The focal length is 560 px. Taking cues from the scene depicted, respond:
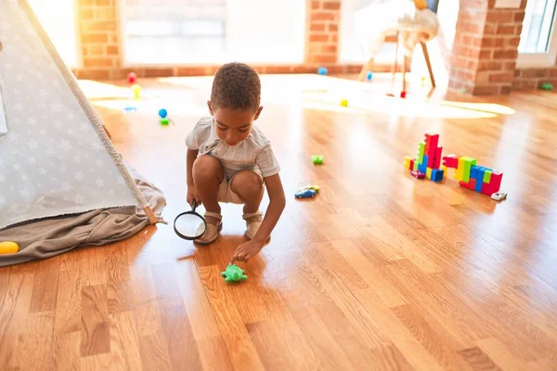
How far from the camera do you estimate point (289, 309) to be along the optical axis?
1436 millimetres

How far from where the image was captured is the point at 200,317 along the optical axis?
1388mm

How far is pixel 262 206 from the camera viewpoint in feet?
6.71

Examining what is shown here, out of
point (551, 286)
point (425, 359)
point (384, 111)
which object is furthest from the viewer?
point (384, 111)

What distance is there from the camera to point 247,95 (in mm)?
1453

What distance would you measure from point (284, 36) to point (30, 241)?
3.71m

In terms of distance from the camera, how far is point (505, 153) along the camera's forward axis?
9.15 feet

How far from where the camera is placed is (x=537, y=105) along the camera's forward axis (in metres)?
3.92

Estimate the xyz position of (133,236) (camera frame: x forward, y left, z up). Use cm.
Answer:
(180, 46, -16)

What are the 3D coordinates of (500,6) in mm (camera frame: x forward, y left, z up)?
(3941, -1556, 1257)

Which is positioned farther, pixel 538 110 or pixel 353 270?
pixel 538 110

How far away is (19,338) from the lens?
4.25ft

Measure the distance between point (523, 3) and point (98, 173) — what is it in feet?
11.2

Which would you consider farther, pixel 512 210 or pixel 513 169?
pixel 513 169

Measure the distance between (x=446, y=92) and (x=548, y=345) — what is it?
317 cm

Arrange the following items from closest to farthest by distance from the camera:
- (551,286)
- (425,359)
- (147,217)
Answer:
(425,359) → (551,286) → (147,217)

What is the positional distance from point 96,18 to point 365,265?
3.34 metres

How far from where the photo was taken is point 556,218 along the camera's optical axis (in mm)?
2039

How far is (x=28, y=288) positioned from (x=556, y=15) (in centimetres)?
441

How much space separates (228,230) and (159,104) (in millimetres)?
1917

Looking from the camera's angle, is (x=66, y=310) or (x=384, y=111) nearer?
(x=66, y=310)

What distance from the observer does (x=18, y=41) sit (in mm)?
1740

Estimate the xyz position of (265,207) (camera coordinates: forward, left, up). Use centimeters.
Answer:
(203, 5, -8)
